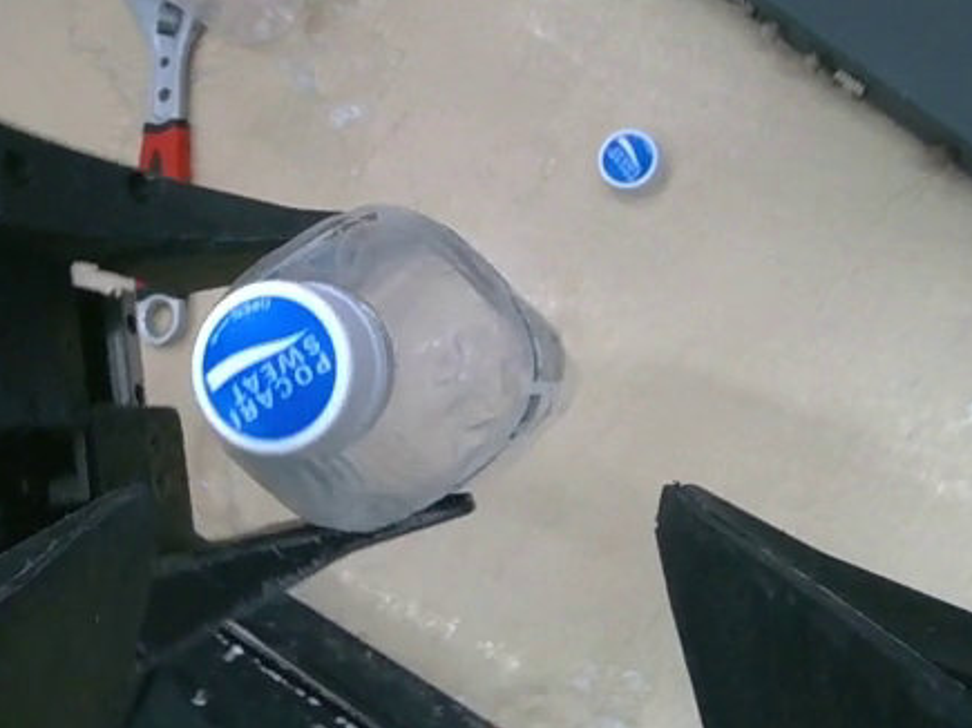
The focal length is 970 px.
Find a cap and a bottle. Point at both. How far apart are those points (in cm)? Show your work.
Cap: at (296, 342), depth ≈ 15.7 cm
Bottle: at (380, 367), depth ≈ 16.5 cm
Gap across the image ≈ 1.4 cm
Depth gap = 16.5 - 15.7 = 0.8 cm
Total distance = √(gap across the image² + depth gap²) = √(1.4² + 0.8²) = 1.6 cm
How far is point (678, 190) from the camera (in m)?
0.47
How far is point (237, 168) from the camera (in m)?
0.57
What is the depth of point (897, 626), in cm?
8.5
